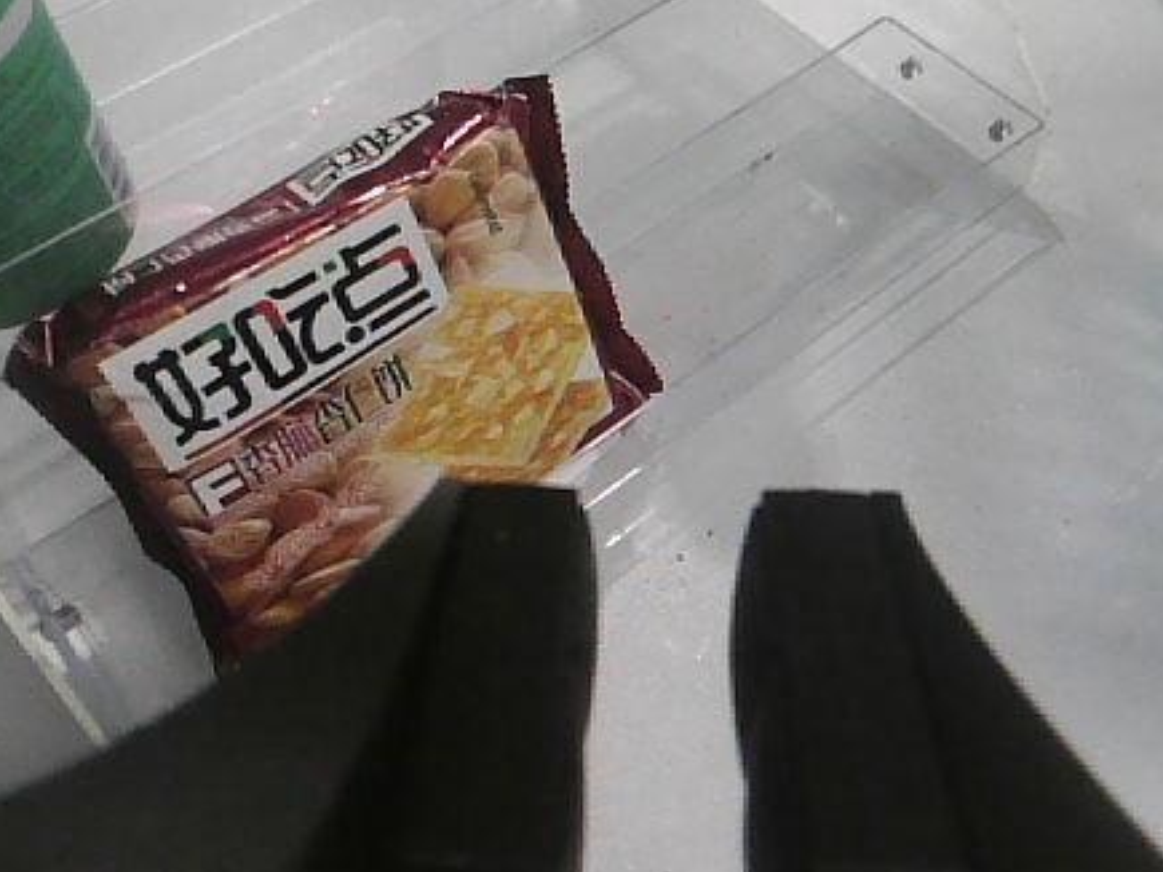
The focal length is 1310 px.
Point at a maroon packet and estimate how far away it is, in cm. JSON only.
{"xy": [394, 322], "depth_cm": 33.4}
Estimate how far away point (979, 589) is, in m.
0.387
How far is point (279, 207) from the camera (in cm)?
32.5
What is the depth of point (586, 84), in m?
0.529
